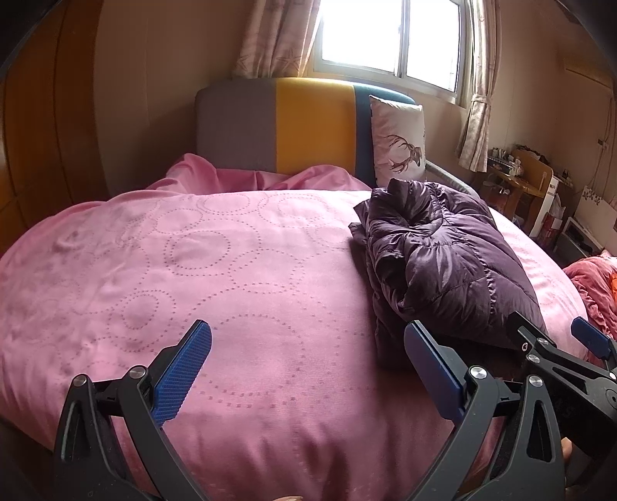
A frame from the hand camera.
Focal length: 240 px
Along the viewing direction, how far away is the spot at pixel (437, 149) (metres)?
About 1.501 m.
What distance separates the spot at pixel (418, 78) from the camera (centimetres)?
About 124.7 cm.
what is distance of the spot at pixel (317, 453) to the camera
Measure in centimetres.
About 13.8 cm.
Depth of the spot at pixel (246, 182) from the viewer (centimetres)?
About 101.4 cm.
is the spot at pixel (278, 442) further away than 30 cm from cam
Nope.
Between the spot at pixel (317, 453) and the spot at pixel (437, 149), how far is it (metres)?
About 1.980 m.
